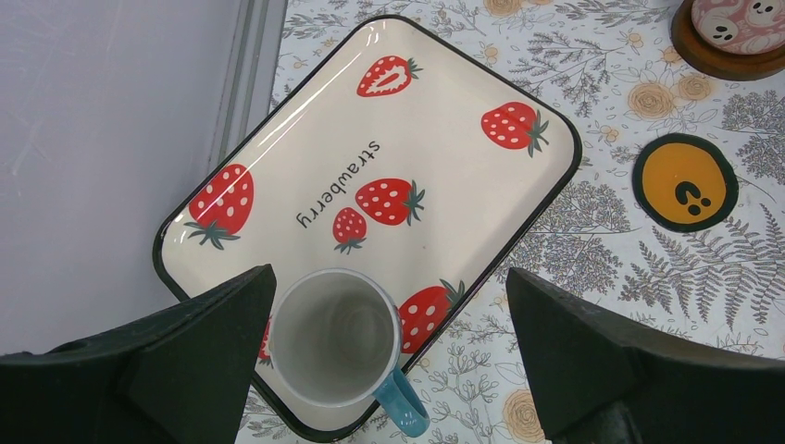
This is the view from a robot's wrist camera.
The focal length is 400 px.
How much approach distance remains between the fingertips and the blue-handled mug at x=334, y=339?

0.059 metres.

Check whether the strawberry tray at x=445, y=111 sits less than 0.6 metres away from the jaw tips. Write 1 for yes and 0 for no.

1

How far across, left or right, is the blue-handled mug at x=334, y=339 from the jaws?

Left 0.048 metres.

